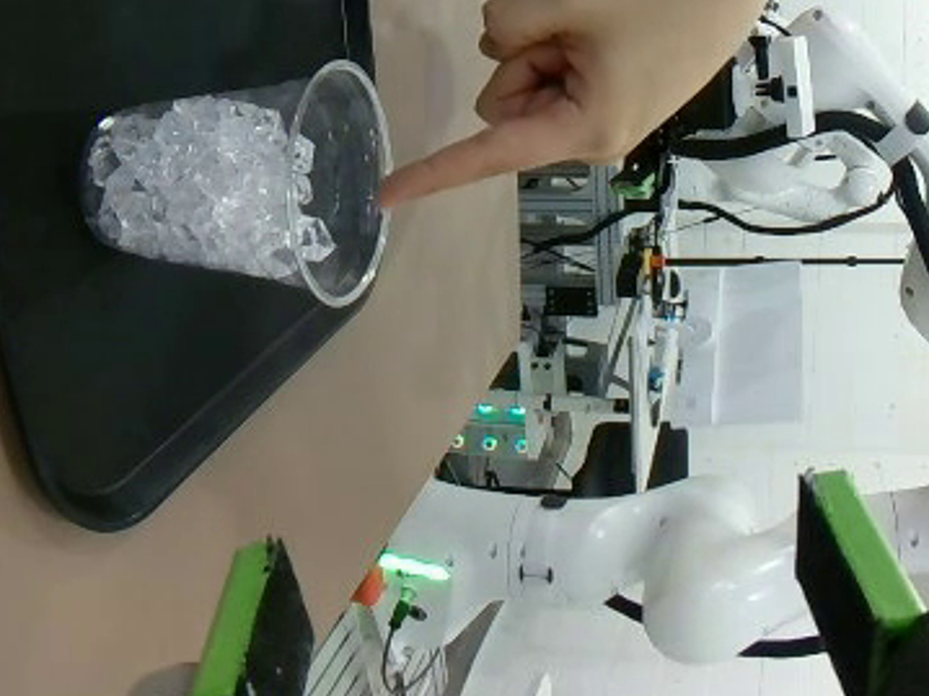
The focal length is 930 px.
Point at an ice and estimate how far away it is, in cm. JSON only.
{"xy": [195, 179], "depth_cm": 32.0}
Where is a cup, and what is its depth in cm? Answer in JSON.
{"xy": [252, 182], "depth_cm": 31.9}
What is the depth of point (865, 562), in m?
0.12
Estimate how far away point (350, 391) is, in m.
0.62
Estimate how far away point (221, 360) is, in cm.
46.1
